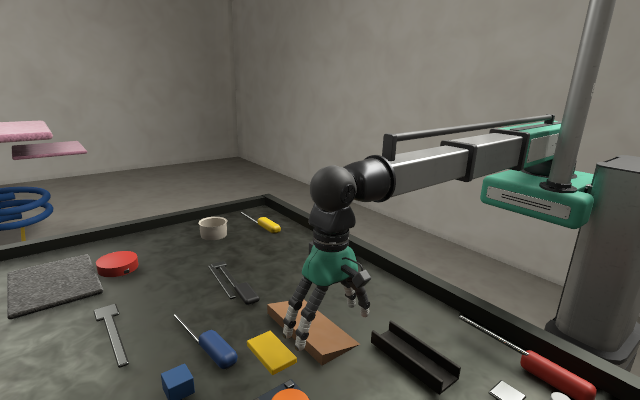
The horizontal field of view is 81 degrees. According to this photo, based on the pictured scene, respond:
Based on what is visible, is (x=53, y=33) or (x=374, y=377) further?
(x=53, y=33)

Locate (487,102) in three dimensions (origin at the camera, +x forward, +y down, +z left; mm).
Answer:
(3030, -789, -1355)

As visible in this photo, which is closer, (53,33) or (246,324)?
(246,324)

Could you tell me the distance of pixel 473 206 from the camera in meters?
3.292

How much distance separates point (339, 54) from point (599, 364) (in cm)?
402.6

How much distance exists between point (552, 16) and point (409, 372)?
2.767 meters

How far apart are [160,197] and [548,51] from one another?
413.4cm

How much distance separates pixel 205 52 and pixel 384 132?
3.600 m

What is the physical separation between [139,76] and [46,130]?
299.6 centimetres

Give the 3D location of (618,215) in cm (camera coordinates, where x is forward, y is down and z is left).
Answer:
(97.2, 4.0, -77.4)

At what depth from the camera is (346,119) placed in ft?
14.356

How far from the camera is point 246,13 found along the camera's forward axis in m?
5.706

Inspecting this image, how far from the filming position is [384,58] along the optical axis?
12.387ft

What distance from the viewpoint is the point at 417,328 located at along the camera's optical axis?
98.0 cm

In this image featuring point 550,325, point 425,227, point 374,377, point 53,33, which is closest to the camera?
point 374,377

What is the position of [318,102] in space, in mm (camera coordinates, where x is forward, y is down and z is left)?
(4726, -1230, 19)

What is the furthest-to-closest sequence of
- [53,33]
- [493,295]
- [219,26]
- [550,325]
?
[219,26] > [53,33] > [493,295] > [550,325]

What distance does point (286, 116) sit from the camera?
5.349m

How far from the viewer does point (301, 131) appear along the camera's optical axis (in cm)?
512.6

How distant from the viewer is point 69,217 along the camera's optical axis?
385.3 centimetres

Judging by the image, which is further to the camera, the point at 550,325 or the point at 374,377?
the point at 550,325

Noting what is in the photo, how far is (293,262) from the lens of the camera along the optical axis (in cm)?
130.2

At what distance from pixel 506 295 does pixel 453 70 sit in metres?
1.881
